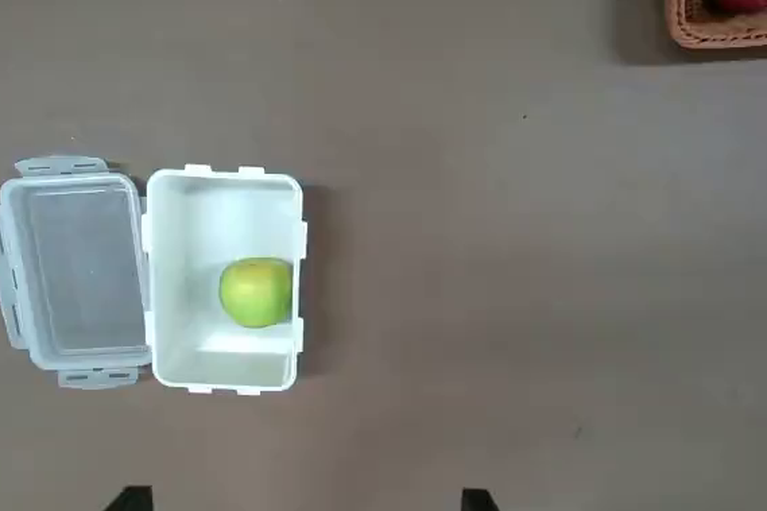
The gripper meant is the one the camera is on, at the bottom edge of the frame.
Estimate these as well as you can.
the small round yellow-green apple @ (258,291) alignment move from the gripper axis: 7.7 cm left / 3.9 cm up
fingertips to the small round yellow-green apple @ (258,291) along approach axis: 37.0 cm
